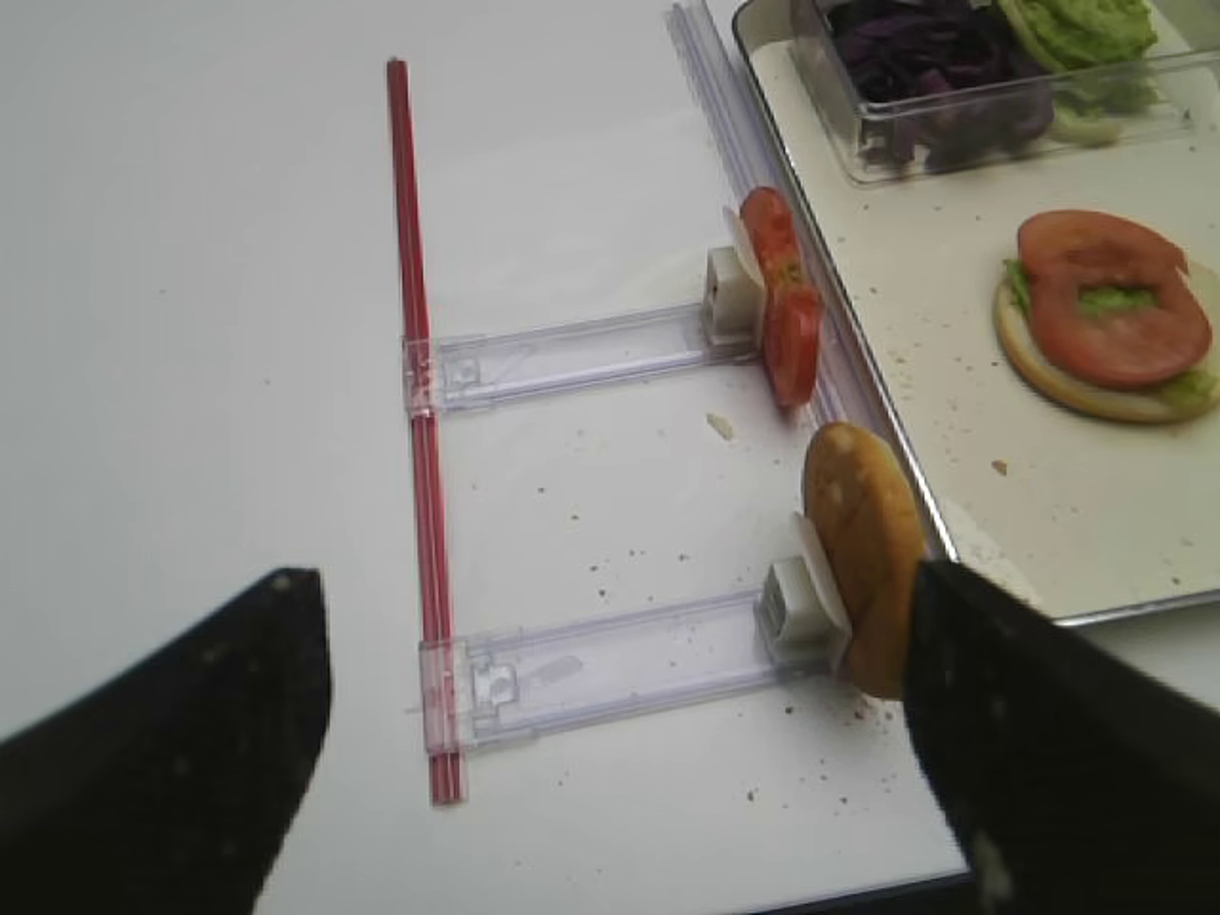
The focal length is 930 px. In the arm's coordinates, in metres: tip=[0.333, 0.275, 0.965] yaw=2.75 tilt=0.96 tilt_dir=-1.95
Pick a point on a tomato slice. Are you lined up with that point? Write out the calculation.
Tomato slice: pixel (1074, 248)
Going straight down, the gripper lands at: (623, 869)
Gap right in the picture ≈ 0.190 m
Gap up in the picture ≈ 0.227 m
Picture right, in the arm's axes = (cos(yaw), sin(yaw)) = (cos(2.75), sin(2.75)) = (-0.924, 0.382)
Picture up, in the arm's axes = (-sin(yaw), cos(yaw)) = (-0.382, -0.924)
Move = gap right × picture right + gap up × picture up = 0.190 × (-0.924, 0.382) + 0.227 × (-0.382, -0.924) = (-0.262, -0.137) m
New position = tip + move = (0.333, 0.275) + (-0.262, -0.137) = (0.071, 0.138) m
Distance to move = √((-0.262)² + (-0.137)²) = 0.296 m
Lined up (within 0.02 m)? 0.296 ≥ 0.02, so no
